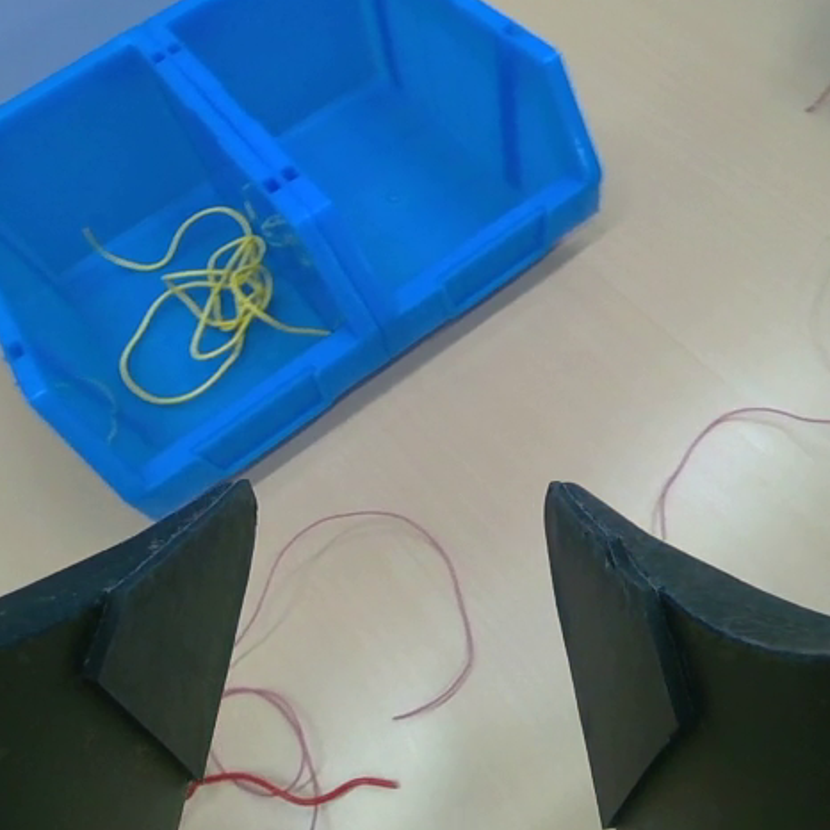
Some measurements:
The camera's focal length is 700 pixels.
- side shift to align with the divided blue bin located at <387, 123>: 2.0 centimetres left.
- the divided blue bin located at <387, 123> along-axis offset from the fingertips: 39.4 centimetres.
